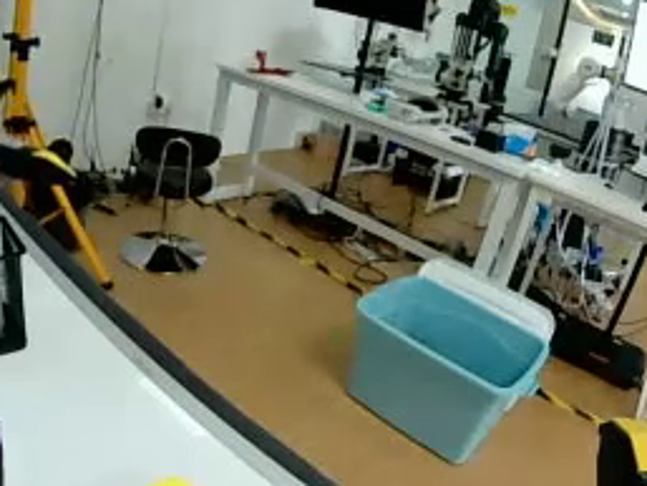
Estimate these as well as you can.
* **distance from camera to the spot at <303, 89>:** 2.25 m
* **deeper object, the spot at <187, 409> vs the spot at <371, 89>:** the spot at <371, 89>
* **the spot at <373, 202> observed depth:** 3.38 m
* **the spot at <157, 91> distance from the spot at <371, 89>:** 1.22 m
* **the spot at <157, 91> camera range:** 2.86 m
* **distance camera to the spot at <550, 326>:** 1.68 m
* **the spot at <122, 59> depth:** 2.59 m
